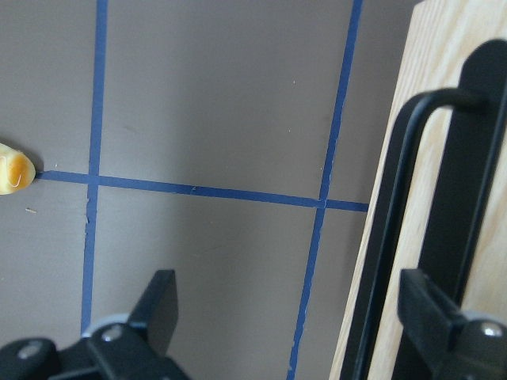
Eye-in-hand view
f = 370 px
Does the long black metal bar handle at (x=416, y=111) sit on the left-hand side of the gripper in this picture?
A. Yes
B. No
B. No
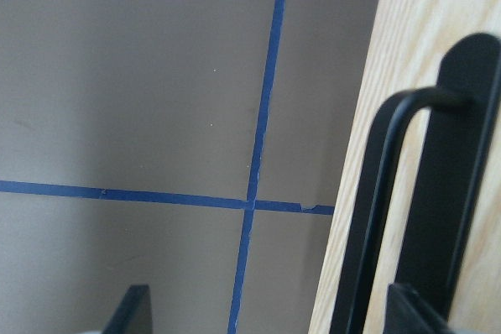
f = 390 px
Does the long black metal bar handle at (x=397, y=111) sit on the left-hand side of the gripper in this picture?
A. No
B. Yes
A. No
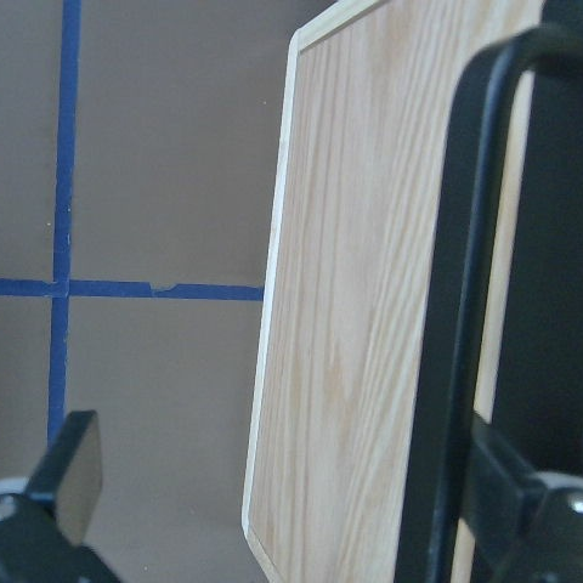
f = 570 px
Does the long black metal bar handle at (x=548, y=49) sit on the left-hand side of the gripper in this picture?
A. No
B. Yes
A. No
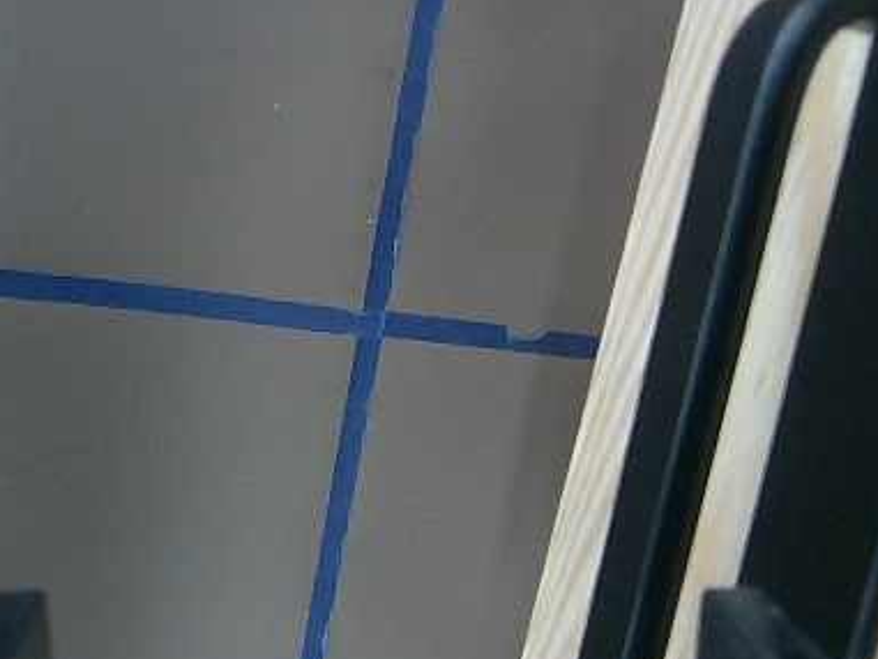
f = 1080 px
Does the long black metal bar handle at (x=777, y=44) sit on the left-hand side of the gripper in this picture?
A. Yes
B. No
B. No
